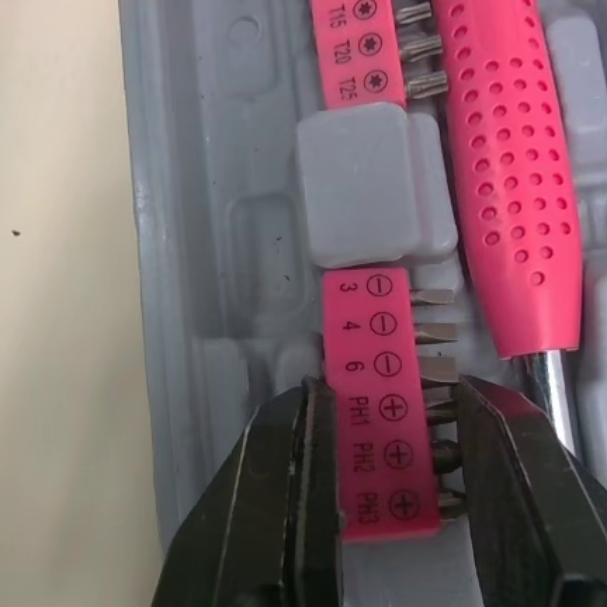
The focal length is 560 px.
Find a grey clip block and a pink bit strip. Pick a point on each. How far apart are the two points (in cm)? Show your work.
Grey clip block: pixel (359, 190), depth ≈ 10.0 cm
Pink bit strip: pixel (378, 381), depth ≈ 9.5 cm
Offset across the image ≈ 3.4 cm
Depth offset = 10.0 - 9.5 = 0.5 cm
Straight-line distance = √(offset across the image² + depth offset²) = √(3.4² + 0.5²) = 3.4 cm
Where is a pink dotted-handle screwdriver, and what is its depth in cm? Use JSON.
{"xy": [509, 183], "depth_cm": 10.0}
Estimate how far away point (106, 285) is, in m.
0.13
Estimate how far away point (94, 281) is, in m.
0.13
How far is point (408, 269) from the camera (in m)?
0.10
